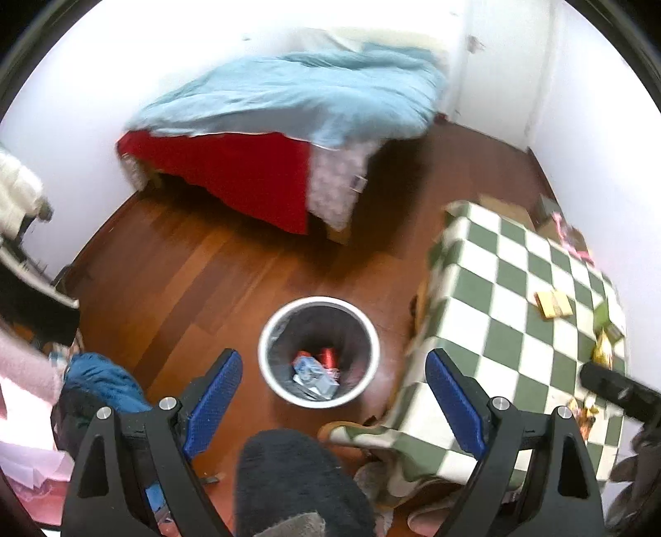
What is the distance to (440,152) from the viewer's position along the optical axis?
5.184 feet

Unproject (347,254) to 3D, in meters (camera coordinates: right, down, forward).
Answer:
(0.057, -0.103, 1.008)

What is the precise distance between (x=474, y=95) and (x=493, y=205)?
183.4cm

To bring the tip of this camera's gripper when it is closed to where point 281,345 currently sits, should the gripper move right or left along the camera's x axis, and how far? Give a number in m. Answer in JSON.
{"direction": "left", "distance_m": 0.124}

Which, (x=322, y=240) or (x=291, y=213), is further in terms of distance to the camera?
(x=322, y=240)

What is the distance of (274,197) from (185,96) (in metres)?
1.071

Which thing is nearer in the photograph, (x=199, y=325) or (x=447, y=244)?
(x=447, y=244)

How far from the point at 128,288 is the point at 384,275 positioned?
1.183 m

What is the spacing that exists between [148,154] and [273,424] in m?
1.495

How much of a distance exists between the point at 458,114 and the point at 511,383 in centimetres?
267.9

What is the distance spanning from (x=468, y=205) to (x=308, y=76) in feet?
3.709

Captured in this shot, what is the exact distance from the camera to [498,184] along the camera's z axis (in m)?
1.381

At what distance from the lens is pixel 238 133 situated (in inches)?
28.35

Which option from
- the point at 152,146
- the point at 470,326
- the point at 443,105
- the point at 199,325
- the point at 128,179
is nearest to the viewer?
the point at 470,326

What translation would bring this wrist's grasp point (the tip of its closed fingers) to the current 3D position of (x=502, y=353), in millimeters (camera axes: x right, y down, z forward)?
(272, 82, 195)

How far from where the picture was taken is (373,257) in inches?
39.39

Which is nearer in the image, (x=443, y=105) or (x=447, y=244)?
(x=447, y=244)

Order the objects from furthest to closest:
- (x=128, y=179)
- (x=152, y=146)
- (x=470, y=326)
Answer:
(x=128, y=179) → (x=152, y=146) → (x=470, y=326)

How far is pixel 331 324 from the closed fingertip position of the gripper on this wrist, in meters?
0.512

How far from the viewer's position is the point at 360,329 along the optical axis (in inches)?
22.36

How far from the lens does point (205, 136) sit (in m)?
0.782

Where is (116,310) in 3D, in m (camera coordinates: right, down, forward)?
(-1.015, 0.139, 0.856)

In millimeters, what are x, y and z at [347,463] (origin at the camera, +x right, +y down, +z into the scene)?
(42, 525, 584)

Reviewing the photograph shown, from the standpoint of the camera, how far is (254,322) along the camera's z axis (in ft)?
2.766

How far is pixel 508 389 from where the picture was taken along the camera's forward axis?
291 millimetres

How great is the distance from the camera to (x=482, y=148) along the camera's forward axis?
5.639ft

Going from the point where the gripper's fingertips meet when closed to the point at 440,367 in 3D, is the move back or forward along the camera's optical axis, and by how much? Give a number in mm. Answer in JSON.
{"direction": "back", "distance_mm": 34}
